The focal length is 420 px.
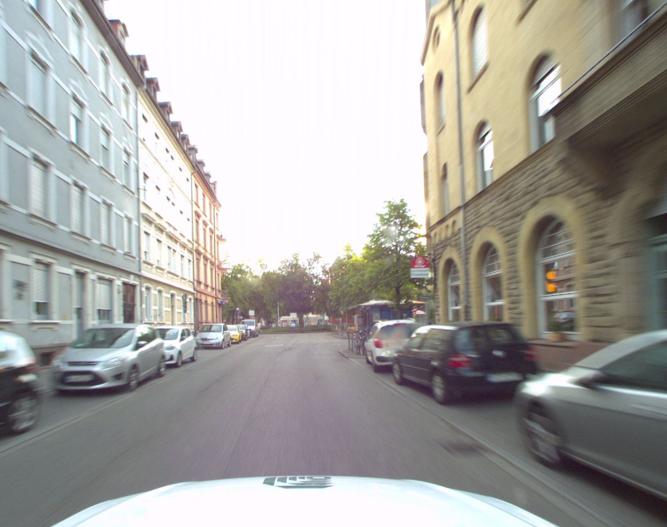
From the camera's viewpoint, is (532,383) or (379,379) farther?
(379,379)

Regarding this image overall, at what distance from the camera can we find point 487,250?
14.5 metres

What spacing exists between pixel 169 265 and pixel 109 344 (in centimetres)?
2003

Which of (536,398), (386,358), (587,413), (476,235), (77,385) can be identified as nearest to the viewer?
(587,413)

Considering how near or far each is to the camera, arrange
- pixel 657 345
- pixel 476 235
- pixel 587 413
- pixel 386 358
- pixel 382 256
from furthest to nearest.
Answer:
1. pixel 382 256
2. pixel 476 235
3. pixel 386 358
4. pixel 587 413
5. pixel 657 345

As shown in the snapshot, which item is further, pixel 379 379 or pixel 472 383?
pixel 379 379

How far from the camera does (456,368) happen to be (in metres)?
7.03

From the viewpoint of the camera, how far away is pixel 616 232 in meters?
8.61

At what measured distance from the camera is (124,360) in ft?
29.1

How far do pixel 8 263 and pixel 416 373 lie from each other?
12.4m

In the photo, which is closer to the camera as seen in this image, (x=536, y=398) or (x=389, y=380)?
(x=536, y=398)

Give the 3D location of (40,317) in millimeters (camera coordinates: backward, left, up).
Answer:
(-13582, 10425, -1838)

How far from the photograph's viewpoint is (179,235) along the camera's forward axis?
107 feet

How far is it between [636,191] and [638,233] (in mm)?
775

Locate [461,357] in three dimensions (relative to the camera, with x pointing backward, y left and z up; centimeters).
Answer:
(-714, -212, -160)

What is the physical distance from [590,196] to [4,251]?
15.4m

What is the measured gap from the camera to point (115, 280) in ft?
64.0

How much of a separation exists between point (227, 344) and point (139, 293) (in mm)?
6528

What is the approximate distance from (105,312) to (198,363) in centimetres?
678

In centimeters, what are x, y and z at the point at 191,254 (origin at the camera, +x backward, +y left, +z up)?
(-3602, 1271, 78)

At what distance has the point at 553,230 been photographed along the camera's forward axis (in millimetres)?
11432

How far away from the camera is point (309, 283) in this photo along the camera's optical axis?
60005 mm

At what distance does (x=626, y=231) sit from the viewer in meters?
8.49
